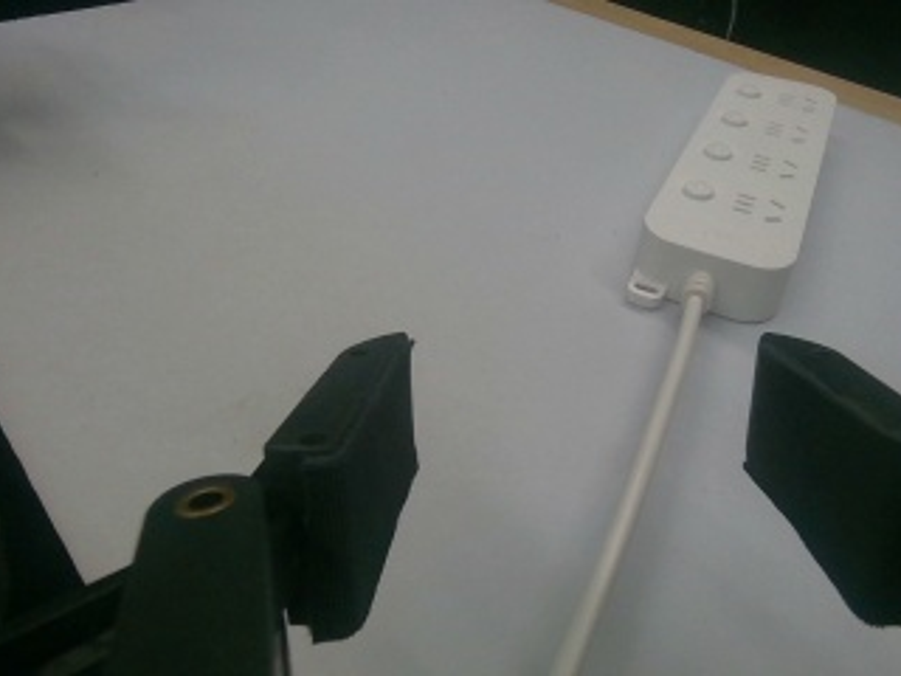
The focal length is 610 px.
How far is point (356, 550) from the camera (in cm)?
7.2
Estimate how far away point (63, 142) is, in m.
0.364
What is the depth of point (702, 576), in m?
0.187
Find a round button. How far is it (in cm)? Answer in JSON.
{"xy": [699, 190], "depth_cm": 28.3}
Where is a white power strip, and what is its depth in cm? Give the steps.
Location: (727, 212)
Opposite edges: (666, 180), (805, 216)
Span in the image = sqrt((805 - 666)^2 + (216 - 180)^2) = 144 px
Real span: about 6.4 cm
Distance from the camera = focal length * real span / span in the image = 610 * 6.4 / 144 = 27.1 cm
